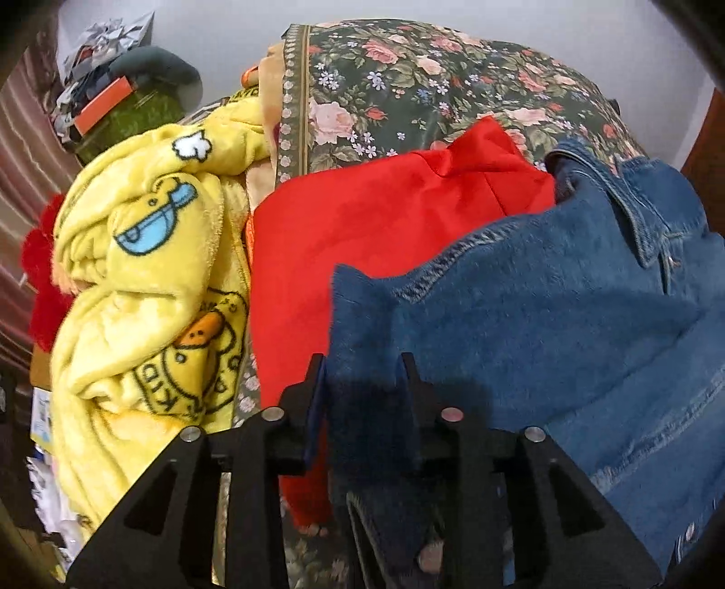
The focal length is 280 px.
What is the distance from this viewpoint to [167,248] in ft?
0.514

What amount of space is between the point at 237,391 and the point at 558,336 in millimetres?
201

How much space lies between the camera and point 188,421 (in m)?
0.149

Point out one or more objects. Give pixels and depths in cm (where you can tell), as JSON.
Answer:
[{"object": "green box", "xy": [132, 113]}, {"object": "red garment", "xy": [372, 226], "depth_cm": 18.0}, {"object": "yellow cartoon-print blanket", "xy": [150, 271], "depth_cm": 14.9}, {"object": "floral bedspread", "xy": [408, 81], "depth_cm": 27.0}, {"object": "blue denim jacket", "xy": [543, 317], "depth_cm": 10.0}]

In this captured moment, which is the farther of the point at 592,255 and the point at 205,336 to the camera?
the point at 205,336

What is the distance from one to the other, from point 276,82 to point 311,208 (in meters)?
0.198

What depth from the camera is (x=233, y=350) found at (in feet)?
0.631

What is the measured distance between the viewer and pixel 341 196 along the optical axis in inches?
7.32

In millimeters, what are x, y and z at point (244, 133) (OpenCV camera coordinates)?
(-129, -171, 244)

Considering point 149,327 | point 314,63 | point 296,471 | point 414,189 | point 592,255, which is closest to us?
point 296,471

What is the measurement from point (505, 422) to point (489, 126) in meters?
0.214

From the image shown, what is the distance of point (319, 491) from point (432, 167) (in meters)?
0.234

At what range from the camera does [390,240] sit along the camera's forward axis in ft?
0.579

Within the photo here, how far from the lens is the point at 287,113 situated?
238 millimetres

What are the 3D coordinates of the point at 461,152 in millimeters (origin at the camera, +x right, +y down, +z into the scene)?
(81, -116, 199)

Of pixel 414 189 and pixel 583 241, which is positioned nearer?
pixel 583 241

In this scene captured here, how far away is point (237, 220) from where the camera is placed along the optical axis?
0.780ft

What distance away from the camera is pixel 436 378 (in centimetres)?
11.4
